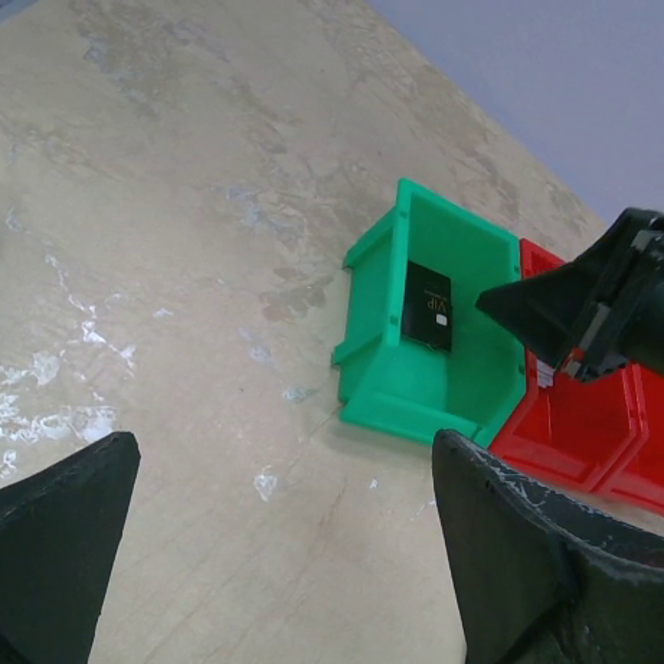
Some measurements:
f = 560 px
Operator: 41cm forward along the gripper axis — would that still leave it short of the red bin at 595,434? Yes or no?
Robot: No
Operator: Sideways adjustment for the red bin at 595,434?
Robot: 24.4cm right
